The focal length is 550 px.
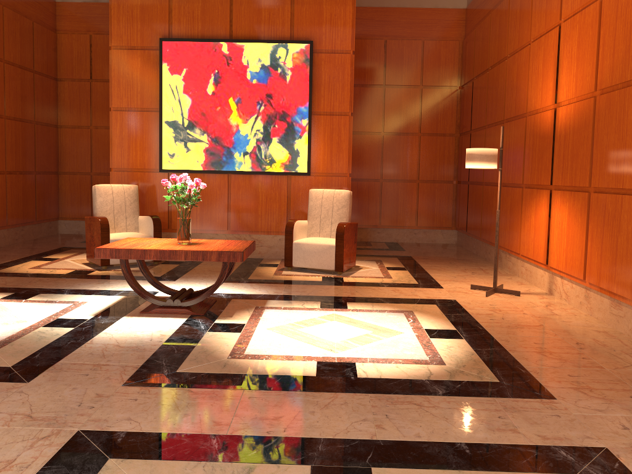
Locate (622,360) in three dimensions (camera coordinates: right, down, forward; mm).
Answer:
(1968, 931, 3513)

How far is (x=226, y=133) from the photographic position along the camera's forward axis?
7175 mm

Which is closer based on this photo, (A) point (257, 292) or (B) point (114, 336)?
(B) point (114, 336)

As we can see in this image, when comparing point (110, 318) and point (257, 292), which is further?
point (257, 292)

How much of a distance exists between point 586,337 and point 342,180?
3871 millimetres

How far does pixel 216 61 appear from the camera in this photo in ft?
23.3

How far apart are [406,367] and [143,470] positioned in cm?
170

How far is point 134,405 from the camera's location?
2671mm

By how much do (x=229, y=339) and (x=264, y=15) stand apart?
482cm

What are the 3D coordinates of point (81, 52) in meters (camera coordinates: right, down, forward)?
(-4.01, -2.79, 9.37)

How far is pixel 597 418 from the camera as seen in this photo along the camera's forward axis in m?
2.64

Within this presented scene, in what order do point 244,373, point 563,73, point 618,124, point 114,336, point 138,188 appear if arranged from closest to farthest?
point 244,373 < point 114,336 < point 618,124 < point 563,73 < point 138,188

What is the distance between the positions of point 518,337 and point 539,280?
2070 mm

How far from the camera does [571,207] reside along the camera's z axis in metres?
4.95

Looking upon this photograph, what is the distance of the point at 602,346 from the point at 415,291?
1974 mm

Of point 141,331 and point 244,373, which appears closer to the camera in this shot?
point 244,373

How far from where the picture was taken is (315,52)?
7.15m

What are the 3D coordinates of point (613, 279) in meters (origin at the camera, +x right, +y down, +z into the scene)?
(2.29, 0.49, 4.20)

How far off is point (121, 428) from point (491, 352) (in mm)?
2345

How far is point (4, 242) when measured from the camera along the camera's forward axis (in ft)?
26.4

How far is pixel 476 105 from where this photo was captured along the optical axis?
27.2 ft

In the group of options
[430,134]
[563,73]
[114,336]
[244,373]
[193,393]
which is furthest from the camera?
[430,134]

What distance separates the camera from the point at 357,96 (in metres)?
9.32
